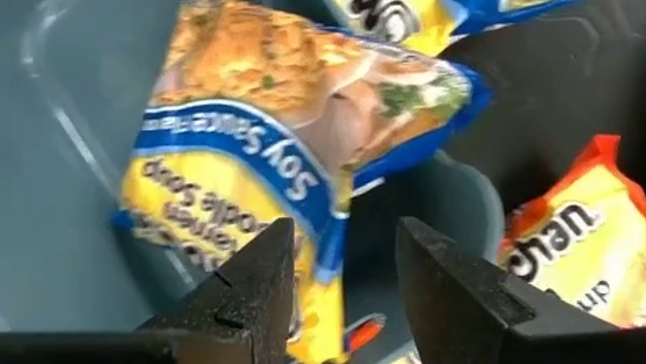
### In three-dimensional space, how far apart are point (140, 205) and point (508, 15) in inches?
Approximately 5.9 inches.

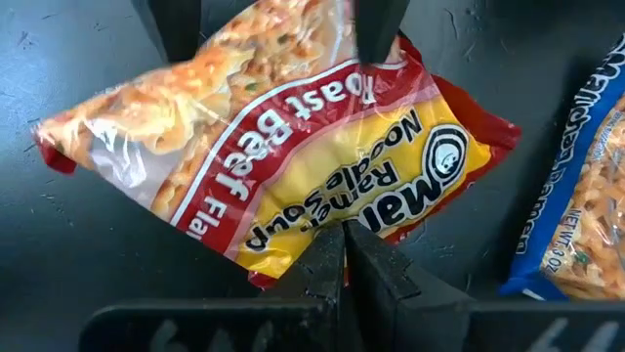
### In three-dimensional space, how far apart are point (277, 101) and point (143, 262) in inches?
Approximately 3.9 inches.

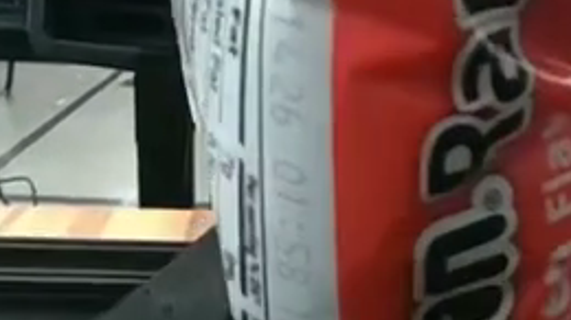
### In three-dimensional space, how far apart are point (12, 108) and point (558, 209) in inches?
Approximately 162.8 inches.

